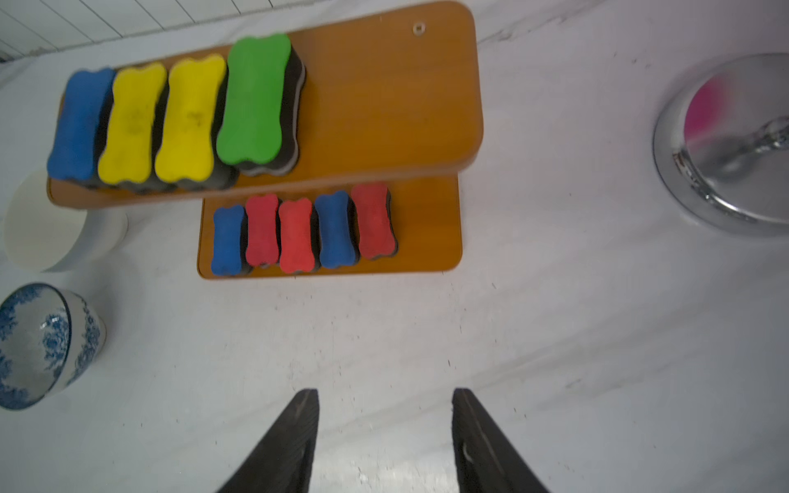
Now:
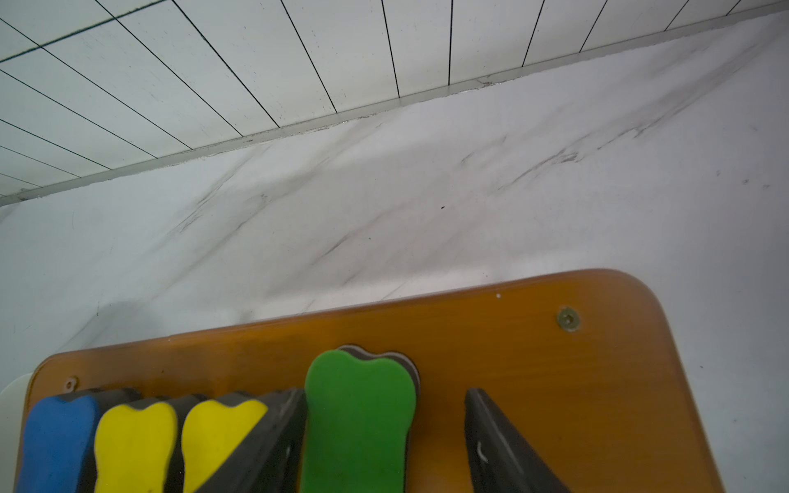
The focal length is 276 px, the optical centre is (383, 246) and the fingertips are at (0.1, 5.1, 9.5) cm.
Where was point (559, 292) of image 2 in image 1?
[416, 14]
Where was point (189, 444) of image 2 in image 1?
[173, 77]
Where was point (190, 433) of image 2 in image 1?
[174, 75]
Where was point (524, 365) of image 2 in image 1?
[387, 56]
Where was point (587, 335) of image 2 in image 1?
[427, 36]
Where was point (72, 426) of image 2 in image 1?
[97, 82]
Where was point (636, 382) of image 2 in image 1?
[449, 60]
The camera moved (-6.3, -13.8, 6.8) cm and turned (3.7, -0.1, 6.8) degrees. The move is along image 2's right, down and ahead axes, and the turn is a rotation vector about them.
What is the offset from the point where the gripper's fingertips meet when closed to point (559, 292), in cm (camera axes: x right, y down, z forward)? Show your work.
Same point in image 1: (416, 14)
Lens distortion: small, but non-square pixels can throw off triangulation
Estimated depth: about 10.6 cm
Right of the camera: about 6.7 cm
Down from the camera: about 1.6 cm
Offset = (right, down, depth) - fingertips = (6.7, 1.6, 10.6) - (0.1, 5.1, 9.5) = (6.6, -3.5, 1.1) cm
Between the fingers? no
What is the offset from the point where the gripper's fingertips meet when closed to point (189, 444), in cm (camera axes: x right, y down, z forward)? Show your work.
Same point in image 1: (173, 77)
Lens distortion: small, but non-square pixels can throw off triangulation
Estimated depth: about 10.4 cm
Right of the camera: about -7.3 cm
Down from the camera: about 7.0 cm
Offset = (right, down, depth) - fingertips = (-7.3, 7.0, 10.4) - (0.1, 5.1, 9.5) = (-7.4, 1.9, 0.9) cm
Between the fingers? no
